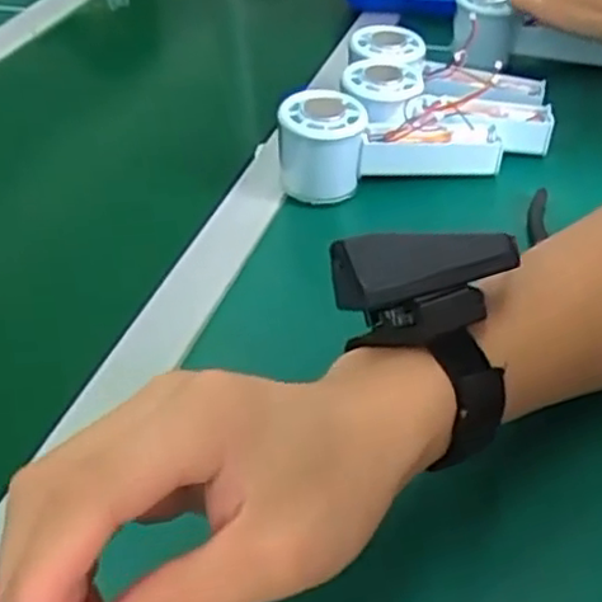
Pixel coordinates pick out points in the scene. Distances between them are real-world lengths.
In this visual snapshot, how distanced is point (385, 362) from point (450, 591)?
10.6 centimetres

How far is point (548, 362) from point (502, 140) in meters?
0.25

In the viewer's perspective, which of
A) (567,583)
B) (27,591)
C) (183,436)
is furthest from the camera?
(567,583)

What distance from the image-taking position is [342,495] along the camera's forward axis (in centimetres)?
25.5

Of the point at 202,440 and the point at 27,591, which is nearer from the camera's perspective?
the point at 27,591

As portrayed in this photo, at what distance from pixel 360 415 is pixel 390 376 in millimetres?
26

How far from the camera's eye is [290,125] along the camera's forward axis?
50.9 centimetres

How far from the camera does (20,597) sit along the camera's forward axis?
0.21m

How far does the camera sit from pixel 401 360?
0.30 m

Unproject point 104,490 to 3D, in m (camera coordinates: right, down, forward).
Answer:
(-0.051, 0.050, 0.226)

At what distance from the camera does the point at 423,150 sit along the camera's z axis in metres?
0.53

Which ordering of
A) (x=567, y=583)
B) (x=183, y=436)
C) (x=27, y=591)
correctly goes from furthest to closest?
(x=567, y=583), (x=183, y=436), (x=27, y=591)

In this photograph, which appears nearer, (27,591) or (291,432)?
(27,591)

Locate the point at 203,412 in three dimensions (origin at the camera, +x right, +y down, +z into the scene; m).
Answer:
(-0.028, 0.033, 0.248)

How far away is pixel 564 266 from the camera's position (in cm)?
33.5

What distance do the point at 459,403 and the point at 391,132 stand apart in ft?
0.90

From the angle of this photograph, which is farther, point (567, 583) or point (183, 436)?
point (567, 583)

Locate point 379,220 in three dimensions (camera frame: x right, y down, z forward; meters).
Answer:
(0.055, -0.056, 0.536)

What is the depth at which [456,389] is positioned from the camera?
298 mm

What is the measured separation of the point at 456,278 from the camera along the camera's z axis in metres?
0.30

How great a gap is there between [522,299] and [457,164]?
230mm

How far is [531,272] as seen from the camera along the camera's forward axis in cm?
33.2

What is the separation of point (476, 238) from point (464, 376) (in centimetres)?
5.4
